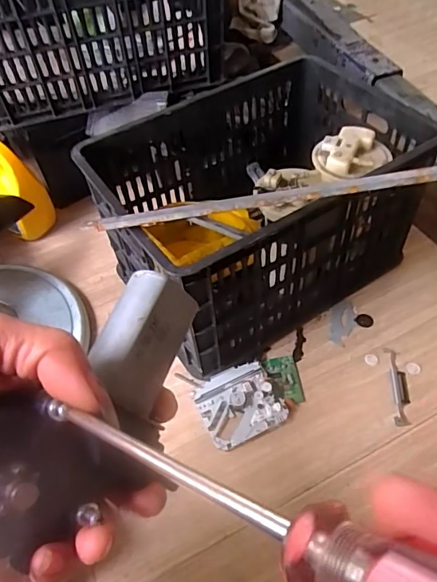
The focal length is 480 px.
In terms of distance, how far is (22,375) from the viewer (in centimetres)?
18.1

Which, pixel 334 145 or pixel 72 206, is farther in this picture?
pixel 72 206

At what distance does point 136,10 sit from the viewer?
1.082 metres

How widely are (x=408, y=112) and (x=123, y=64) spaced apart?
1.712ft

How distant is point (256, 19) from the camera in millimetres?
1518

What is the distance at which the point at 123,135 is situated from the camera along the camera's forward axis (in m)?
0.792

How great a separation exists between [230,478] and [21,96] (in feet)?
2.487

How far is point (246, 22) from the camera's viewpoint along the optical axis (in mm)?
1517

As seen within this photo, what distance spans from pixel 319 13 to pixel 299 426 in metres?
1.196

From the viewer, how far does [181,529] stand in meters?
0.637

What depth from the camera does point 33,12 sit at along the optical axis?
0.754 meters

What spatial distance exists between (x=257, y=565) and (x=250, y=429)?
0.185 metres

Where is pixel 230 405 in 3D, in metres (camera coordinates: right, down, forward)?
(0.019, 0.180, 0.746)

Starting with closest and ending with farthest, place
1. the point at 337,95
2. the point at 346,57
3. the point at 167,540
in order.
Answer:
the point at 167,540
the point at 337,95
the point at 346,57

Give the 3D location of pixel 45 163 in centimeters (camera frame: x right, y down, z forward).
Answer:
(-39.9, -29.6, 111.6)

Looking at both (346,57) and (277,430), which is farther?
(346,57)

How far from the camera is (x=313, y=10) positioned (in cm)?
136.7

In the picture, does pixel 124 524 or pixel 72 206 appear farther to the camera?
pixel 72 206

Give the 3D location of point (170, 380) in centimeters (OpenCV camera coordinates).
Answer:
(-8.0, 14.9, 78.9)

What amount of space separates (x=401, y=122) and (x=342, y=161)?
5.78 inches

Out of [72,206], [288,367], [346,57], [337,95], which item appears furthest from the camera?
[346,57]

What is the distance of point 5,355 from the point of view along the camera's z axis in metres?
0.178

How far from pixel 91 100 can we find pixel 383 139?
546mm
